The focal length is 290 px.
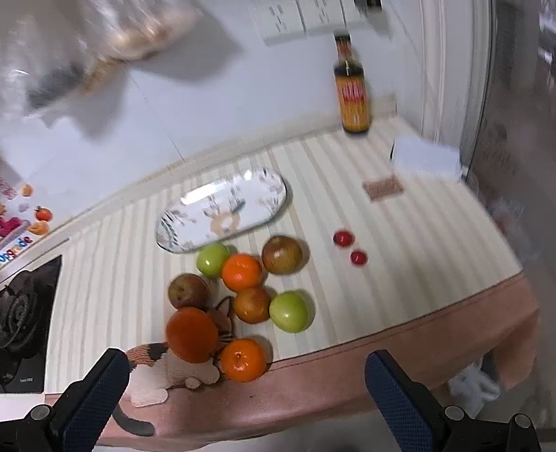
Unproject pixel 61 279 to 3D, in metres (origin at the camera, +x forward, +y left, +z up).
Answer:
(0.589, 0.568, -0.122)

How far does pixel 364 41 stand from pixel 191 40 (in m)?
0.358

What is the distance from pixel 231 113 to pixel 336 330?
0.486 metres

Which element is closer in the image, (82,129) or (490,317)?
(490,317)

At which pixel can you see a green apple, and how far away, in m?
[213,259], 0.452 m

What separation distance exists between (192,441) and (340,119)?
0.737 metres

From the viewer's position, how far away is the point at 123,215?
26.13 inches

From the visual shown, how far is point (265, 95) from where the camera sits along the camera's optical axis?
0.583m

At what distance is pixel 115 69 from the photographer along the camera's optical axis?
17.18 inches

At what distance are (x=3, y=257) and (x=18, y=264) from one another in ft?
0.240

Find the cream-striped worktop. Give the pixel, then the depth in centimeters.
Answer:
[410, 288], 39.6 centimeters

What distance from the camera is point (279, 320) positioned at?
371 millimetres

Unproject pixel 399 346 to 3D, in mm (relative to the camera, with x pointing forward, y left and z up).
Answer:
(348, -174, -159)

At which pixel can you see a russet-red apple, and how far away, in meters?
(283, 255), 0.438 meters

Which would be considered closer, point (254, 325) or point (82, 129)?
point (254, 325)

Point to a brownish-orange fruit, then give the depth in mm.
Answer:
(251, 305), 385 mm

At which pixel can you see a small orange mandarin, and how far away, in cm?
(241, 271), 42.4 cm

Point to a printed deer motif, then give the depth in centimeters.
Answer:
[223,214], 56.1 centimeters

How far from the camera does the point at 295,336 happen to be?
15.41 inches

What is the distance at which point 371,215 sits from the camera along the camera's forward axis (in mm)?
492

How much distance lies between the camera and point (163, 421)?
34.0 centimetres

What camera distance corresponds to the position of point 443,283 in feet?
1.271
